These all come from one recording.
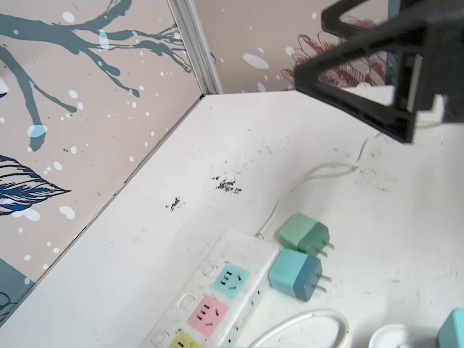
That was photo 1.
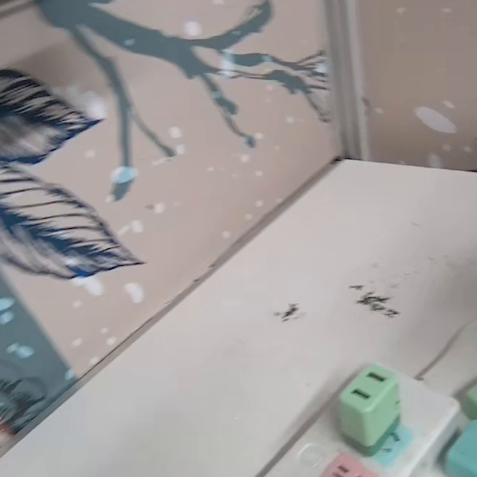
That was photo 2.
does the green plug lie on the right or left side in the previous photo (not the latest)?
right
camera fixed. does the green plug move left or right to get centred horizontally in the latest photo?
left
